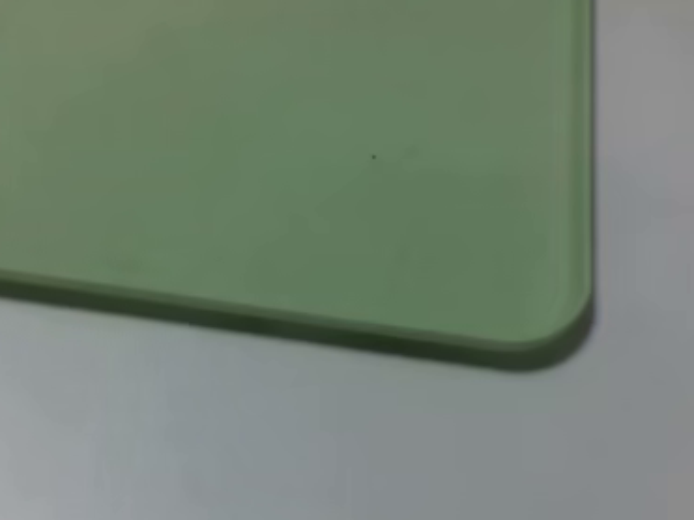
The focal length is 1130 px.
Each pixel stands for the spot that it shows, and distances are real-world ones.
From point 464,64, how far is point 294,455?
0.635 feet

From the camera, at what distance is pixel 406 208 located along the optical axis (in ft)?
1.446

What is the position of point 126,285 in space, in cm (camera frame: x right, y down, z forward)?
(-8.0, 0.9, 41.1)

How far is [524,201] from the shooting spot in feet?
1.468

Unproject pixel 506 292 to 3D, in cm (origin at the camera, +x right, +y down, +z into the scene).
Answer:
(5.9, 1.2, 42.3)

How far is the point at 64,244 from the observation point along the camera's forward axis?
41.9 centimetres

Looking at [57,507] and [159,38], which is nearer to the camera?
[57,507]

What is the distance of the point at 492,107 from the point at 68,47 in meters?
0.177

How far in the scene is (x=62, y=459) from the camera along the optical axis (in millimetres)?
373

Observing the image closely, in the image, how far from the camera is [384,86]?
0.475 metres

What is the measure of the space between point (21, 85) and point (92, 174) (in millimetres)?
55

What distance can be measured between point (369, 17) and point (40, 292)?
7.44 inches

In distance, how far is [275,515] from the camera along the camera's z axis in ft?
1.209

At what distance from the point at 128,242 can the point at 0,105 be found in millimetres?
85

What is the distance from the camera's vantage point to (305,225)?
43.2 cm

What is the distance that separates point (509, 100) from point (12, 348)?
224mm

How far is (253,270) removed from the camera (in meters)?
0.419

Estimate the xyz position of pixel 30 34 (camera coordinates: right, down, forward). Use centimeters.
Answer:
(-13.1, -9.3, 47.6)

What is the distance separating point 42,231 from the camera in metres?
0.421

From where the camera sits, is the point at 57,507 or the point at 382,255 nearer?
the point at 57,507

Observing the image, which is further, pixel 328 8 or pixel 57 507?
pixel 328 8
